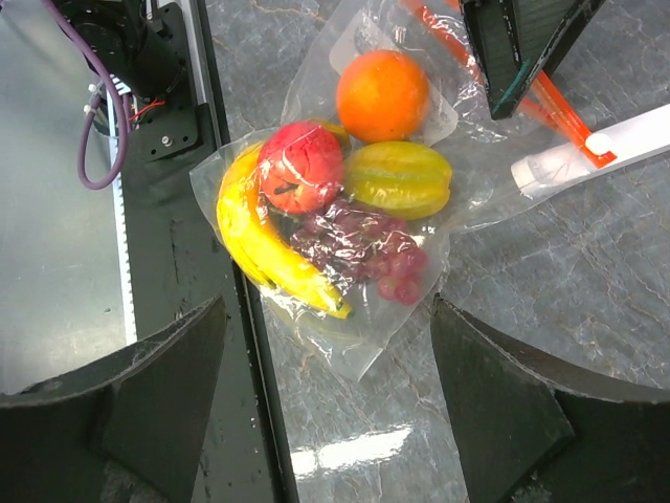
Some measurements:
### Work out how far the gripper fingertips are from the red fruit at (x=300, y=165).
0.170 meters

### Should the hand be moved left or right to match up with the yellow fruit at (x=399, y=177)?
Right

### How much approach distance remains between the fingertips and the yellow fruit at (x=399, y=177)?
0.159 meters

### Let me know the depth of the bag at (x=336, y=206).
0.301 meters

